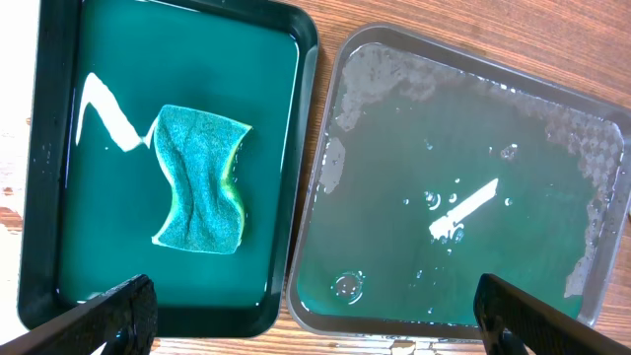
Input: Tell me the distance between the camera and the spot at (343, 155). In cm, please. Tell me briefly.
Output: It's about 30.7 cm away.
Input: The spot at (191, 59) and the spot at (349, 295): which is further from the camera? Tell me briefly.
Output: The spot at (349, 295) is more distant.
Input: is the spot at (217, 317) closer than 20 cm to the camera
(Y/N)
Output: N
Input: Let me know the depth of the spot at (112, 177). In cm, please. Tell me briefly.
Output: About 25.8 cm.
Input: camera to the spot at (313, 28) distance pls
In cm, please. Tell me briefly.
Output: 24.9 cm.
